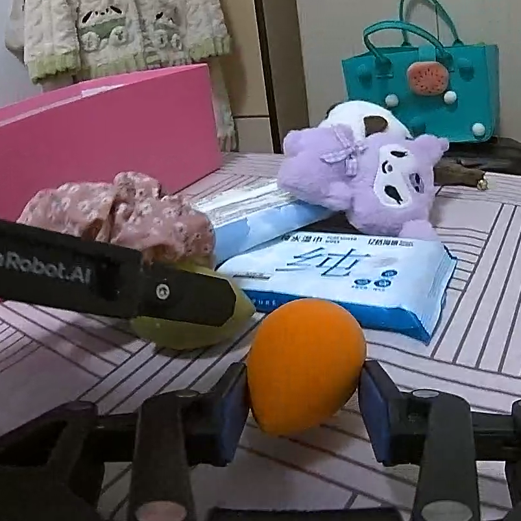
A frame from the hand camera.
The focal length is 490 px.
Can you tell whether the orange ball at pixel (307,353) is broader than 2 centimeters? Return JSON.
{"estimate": true}
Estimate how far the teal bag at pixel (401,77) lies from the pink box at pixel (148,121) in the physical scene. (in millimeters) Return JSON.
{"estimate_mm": 676}
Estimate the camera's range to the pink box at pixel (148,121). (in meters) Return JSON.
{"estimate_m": 0.388}
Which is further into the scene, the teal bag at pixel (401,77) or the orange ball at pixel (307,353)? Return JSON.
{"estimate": "teal bag"}
